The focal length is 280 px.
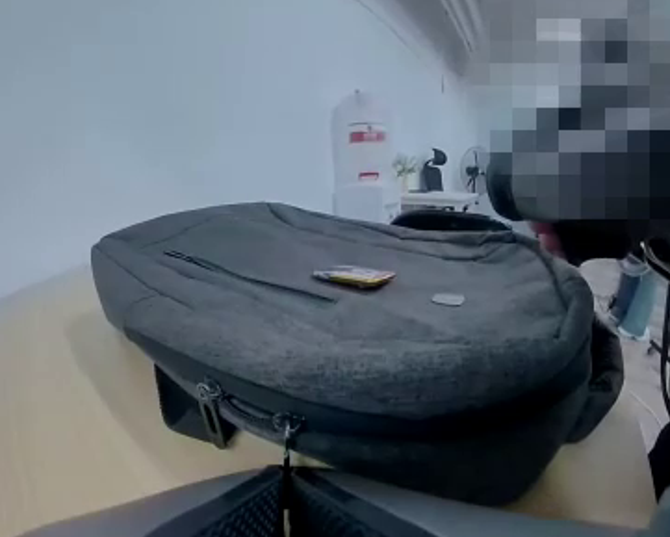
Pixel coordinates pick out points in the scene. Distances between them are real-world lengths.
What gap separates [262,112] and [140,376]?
44.53 inches

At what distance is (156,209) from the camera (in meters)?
0.743

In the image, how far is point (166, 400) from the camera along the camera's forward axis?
0.121 m

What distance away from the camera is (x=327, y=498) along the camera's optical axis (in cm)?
6.7

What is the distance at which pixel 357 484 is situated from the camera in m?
0.075

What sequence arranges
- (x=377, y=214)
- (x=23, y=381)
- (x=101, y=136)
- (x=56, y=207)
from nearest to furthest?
1. (x=23, y=381)
2. (x=56, y=207)
3. (x=101, y=136)
4. (x=377, y=214)

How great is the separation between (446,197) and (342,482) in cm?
215.6

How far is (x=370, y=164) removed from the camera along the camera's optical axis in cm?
143.6

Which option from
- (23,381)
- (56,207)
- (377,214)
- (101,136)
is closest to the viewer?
(23,381)

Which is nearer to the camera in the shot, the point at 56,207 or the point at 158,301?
the point at 158,301

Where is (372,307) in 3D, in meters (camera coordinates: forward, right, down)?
(0.179, 0.024, 0.024)

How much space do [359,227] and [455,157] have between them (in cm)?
396.8

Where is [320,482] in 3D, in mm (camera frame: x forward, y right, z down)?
(76, -2, 71)

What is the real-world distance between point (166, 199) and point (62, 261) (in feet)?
1.144

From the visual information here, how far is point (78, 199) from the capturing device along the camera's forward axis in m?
0.549

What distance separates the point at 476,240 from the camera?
30.3 centimetres

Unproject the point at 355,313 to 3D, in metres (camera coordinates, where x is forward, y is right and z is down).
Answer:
(0.170, 0.013, 0.027)

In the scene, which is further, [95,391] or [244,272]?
[244,272]

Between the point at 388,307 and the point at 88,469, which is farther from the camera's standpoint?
the point at 388,307

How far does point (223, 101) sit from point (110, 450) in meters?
1.076

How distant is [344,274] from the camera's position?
0.757 ft

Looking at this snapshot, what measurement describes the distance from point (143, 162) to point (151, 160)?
0.024 metres

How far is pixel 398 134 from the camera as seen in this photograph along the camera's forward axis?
6.931 feet
